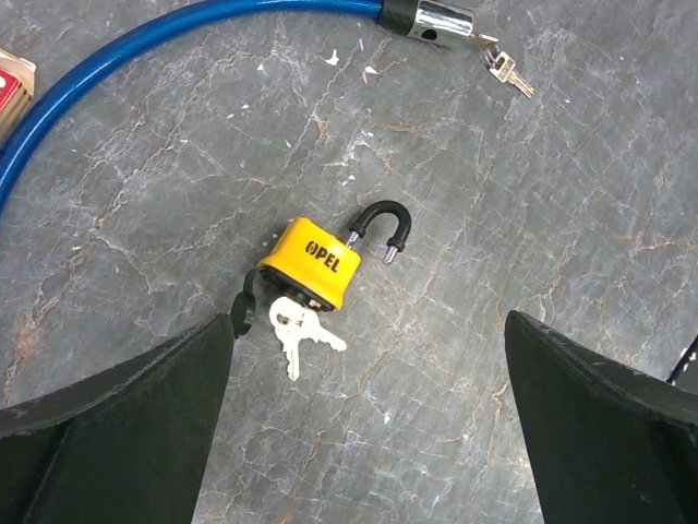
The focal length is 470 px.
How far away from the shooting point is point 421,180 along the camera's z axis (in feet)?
1.017

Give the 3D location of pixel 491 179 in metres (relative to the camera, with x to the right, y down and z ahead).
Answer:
(0.100, -0.058, 0.326)

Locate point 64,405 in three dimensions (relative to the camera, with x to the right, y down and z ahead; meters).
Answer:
(-0.048, 0.024, 0.081)

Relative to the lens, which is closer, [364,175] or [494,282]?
[364,175]

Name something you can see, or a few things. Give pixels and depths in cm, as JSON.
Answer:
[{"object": "yellow padlock", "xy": [315, 262], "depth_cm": 25.8}]

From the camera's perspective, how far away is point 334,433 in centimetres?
28.4

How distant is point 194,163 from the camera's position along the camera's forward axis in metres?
0.269

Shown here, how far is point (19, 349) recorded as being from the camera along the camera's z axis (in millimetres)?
240

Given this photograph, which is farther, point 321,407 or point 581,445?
point 321,407

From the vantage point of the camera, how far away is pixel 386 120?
305mm

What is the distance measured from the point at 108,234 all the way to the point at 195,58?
0.110 meters

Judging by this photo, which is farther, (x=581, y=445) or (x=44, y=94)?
(x=44, y=94)

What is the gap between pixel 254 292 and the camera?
27.4 centimetres

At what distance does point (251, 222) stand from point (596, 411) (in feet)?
0.731

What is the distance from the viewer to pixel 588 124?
356 millimetres

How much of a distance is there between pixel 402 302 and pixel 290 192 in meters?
0.098

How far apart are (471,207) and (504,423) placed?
149 mm

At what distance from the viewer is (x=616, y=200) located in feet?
1.179
